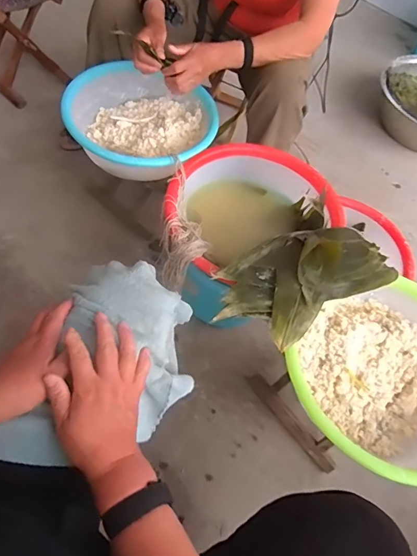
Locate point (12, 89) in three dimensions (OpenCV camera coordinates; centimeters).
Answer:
(-75.8, -72.8, 148.0)

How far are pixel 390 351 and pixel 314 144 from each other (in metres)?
0.92

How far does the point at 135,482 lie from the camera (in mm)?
426

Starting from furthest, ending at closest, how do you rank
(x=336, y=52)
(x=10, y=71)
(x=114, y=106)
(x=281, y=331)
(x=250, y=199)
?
(x=336, y=52) → (x=10, y=71) → (x=114, y=106) → (x=250, y=199) → (x=281, y=331)

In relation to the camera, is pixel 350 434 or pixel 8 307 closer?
pixel 350 434

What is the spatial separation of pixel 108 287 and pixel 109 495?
0.24 meters

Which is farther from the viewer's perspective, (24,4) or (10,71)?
(10,71)

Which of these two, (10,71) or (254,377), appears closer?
(254,377)

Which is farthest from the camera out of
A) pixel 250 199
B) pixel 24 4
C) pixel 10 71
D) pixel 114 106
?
pixel 10 71

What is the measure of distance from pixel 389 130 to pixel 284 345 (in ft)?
4.05

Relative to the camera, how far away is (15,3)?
4.212 feet

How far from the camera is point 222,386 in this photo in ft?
3.42

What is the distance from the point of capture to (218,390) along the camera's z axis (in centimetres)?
104.0

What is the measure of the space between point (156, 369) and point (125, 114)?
2.638 ft

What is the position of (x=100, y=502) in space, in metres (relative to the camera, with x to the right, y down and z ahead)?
(-0.109, 0.224, 0.415)

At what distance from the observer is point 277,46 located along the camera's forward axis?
96.8 cm

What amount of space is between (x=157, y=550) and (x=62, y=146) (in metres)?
1.26

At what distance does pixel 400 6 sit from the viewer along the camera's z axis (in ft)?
6.78

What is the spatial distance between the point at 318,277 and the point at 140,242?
59.4 cm

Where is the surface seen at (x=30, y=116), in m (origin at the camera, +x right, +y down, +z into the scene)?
(-0.674, -0.615, 1.465)

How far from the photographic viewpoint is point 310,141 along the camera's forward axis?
1.50m

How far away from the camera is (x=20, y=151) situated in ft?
4.43

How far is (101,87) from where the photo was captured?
1.06 meters
